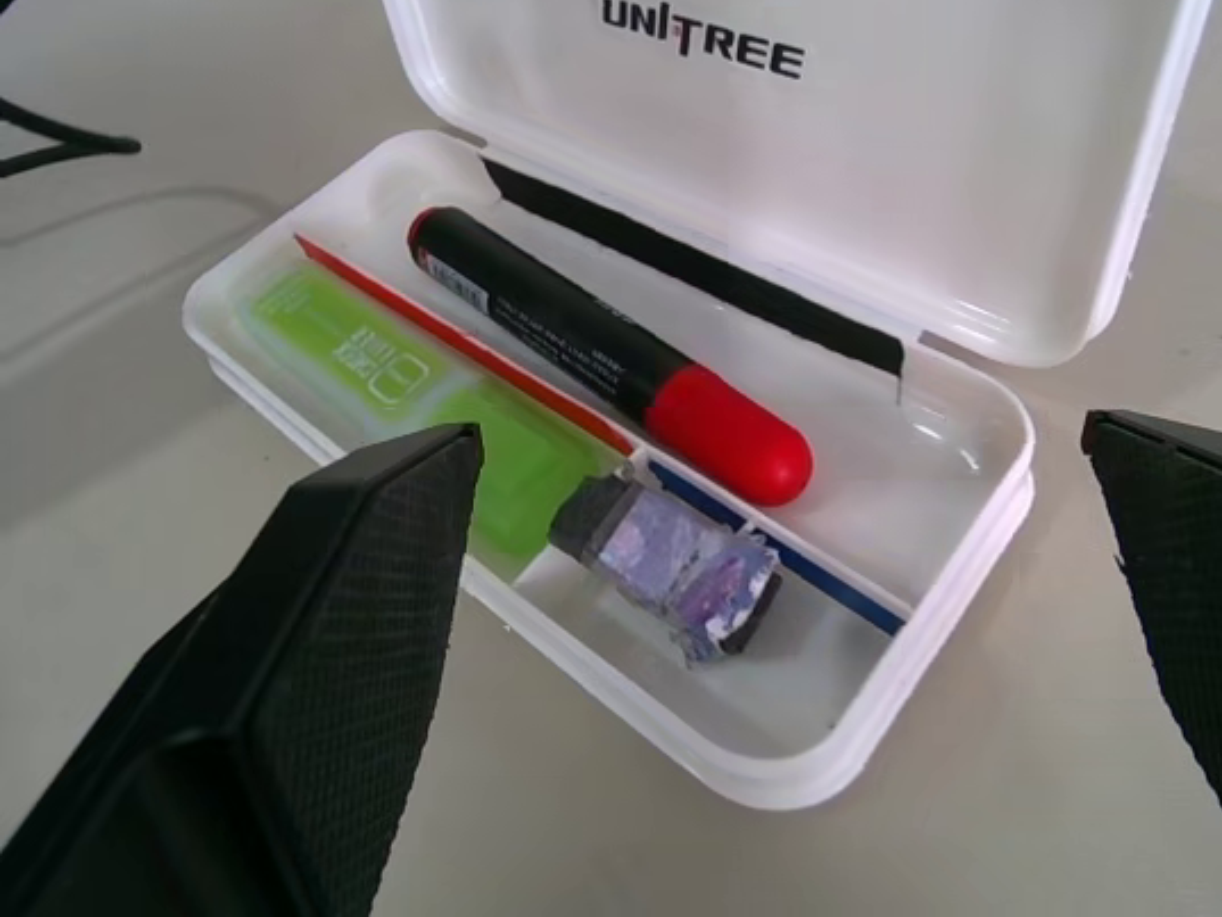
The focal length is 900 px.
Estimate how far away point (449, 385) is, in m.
0.202
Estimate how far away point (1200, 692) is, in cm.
8.0
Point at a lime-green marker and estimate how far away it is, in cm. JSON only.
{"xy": [392, 376], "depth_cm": 20.8}
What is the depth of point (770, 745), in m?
0.154
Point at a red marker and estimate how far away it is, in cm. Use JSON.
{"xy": [695, 415], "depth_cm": 18.3}
